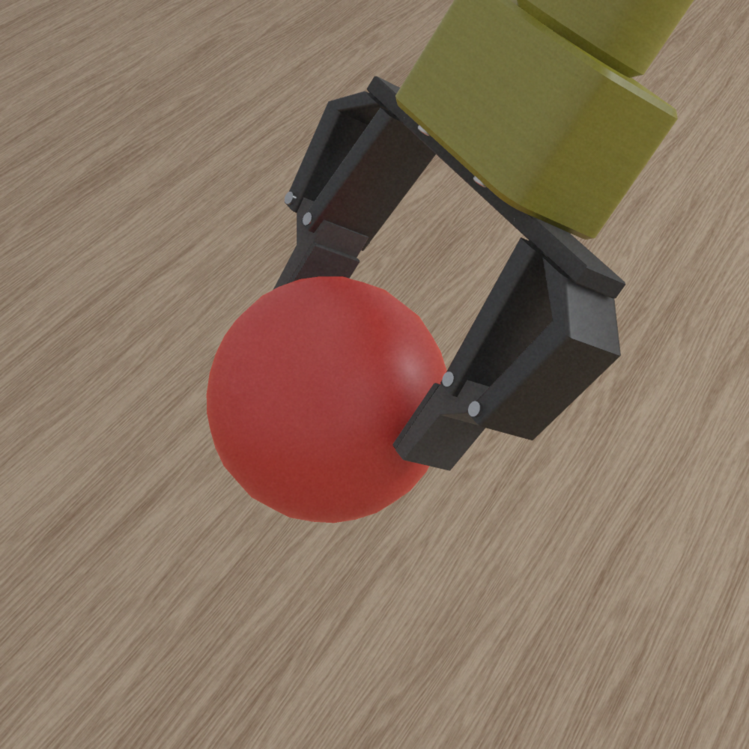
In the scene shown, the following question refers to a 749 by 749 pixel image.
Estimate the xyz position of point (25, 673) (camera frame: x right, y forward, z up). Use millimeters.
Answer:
(-207, 798, -177)

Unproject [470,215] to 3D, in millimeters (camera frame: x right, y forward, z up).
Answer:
(89, 1240, 147)

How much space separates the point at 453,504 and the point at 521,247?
53.9 cm

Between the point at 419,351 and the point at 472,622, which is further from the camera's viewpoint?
the point at 472,622

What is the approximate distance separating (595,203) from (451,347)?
664mm

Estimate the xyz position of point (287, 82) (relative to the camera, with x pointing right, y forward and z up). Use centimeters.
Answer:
(-9.6, 149.5, 32.5)

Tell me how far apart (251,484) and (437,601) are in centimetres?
42.9

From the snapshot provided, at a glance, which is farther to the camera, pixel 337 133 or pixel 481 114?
pixel 337 133

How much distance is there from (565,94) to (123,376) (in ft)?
2.34

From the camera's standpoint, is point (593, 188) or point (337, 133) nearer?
point (593, 188)

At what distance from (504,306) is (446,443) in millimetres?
49

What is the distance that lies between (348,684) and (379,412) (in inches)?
16.11

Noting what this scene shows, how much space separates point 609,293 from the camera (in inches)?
15.25

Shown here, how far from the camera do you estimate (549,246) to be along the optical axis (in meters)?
0.39

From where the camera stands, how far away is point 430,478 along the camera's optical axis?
93.6cm

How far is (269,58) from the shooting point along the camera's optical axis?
1550 millimetres

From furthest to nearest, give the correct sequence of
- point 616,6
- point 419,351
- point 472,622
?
point 472,622
point 419,351
point 616,6

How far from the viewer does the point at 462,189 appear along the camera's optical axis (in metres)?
1.28

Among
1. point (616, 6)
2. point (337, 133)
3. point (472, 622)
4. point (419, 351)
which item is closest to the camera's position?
point (616, 6)

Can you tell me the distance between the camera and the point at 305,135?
1.38 meters

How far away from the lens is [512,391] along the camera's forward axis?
0.38 metres

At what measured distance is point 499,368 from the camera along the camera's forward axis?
0.40 meters

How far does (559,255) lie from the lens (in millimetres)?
384
